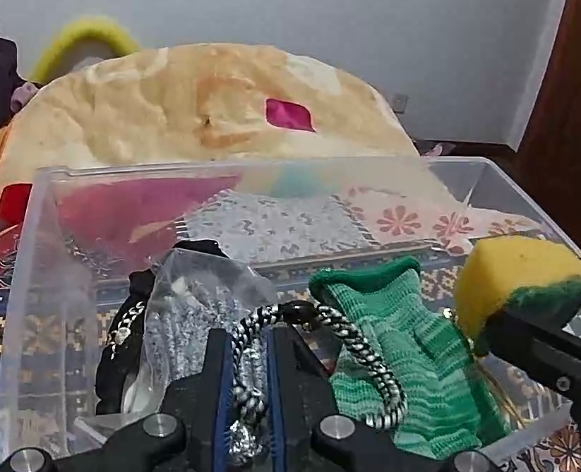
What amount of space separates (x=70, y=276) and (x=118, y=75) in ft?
1.96

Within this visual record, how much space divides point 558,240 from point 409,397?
0.428 ft

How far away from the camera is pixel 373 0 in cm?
150.3

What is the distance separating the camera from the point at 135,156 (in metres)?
0.60

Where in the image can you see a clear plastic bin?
(20, 271)

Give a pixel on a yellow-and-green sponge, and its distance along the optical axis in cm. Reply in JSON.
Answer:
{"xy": [515, 278], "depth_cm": 14.0}

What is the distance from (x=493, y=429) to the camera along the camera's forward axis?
0.14 meters

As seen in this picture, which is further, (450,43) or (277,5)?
(450,43)

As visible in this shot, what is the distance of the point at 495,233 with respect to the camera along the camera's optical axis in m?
0.25

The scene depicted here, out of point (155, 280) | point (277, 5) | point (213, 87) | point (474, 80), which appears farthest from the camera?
point (474, 80)

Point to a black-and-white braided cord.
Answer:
[361,355]

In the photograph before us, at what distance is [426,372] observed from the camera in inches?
6.06

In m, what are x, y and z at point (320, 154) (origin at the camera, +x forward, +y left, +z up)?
(0.621, -0.045, 0.118)

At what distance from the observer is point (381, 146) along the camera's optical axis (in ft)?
2.48

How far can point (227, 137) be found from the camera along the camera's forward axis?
0.63 m

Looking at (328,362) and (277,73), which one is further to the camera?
(277,73)

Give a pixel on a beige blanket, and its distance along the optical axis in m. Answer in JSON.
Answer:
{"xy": [225, 108], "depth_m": 0.678}

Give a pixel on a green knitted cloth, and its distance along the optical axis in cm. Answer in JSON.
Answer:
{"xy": [403, 370], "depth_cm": 15.3}

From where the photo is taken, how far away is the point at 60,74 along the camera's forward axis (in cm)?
124.8

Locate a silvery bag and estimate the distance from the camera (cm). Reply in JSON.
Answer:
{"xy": [183, 307], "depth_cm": 15.6}

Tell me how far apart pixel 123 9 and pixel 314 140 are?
1016 mm

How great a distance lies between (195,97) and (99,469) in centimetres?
68.6

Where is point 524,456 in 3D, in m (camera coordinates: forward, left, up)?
(0.178, -0.122, -0.111)
